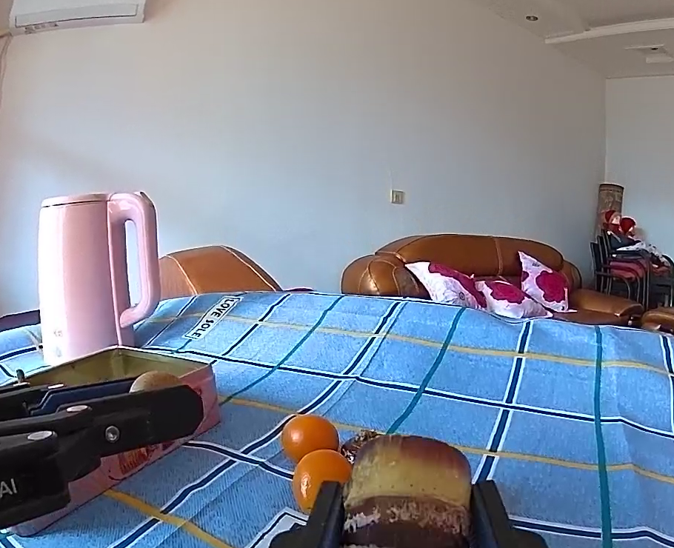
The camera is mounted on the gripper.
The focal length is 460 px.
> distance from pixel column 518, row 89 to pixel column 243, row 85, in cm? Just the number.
228.9
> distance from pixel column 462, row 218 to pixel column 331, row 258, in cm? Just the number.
108.3
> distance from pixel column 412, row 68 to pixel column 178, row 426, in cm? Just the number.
325.4
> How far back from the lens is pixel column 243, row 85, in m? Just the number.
2.479
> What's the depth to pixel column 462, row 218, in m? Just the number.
3.258
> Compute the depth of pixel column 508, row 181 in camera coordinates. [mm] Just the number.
3439
